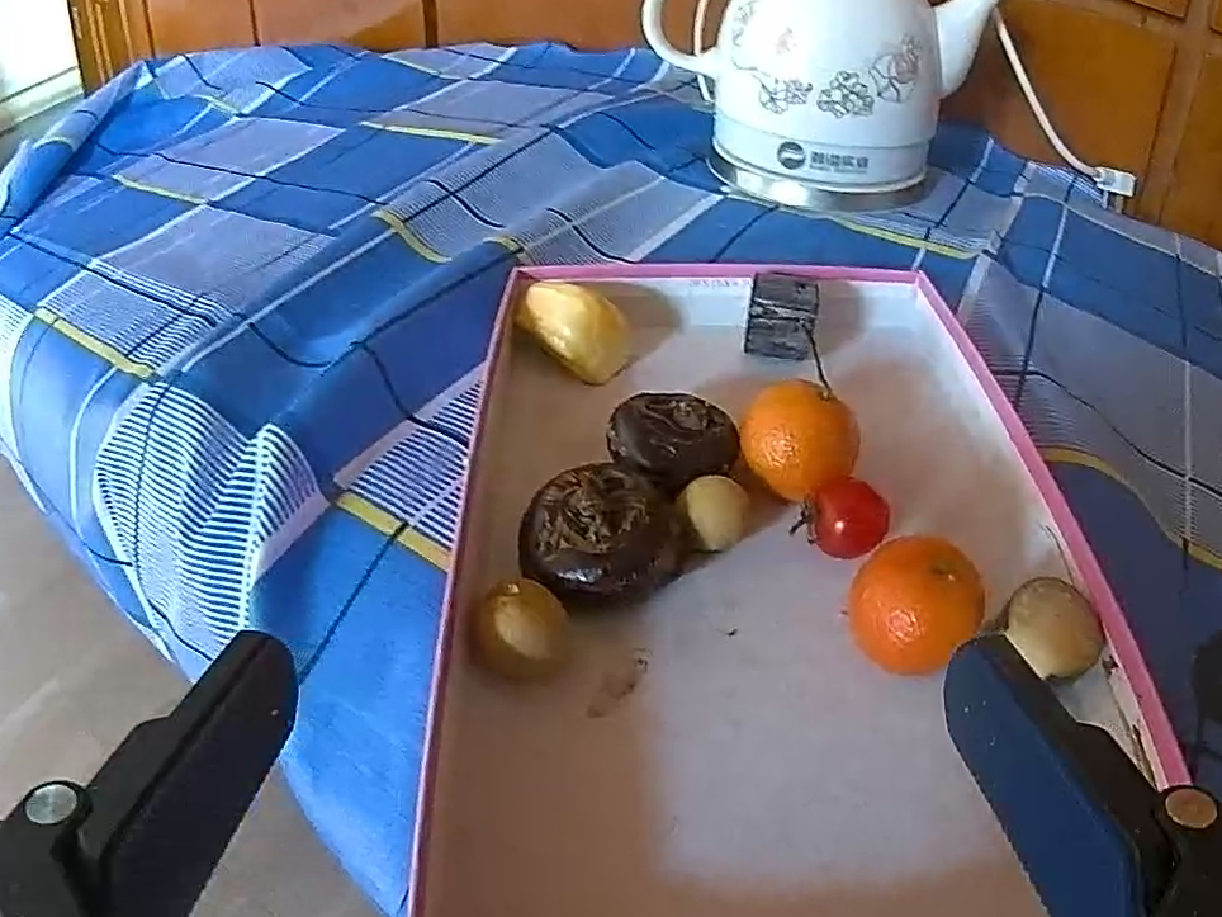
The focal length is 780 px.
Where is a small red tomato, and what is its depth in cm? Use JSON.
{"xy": [847, 516], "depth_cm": 23.4}
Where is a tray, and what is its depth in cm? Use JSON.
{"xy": [748, 871], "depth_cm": 16.6}
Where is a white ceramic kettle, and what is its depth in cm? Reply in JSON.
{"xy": [832, 64], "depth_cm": 41.3}
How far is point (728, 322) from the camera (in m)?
0.352
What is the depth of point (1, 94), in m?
2.781
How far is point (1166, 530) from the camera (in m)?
0.251
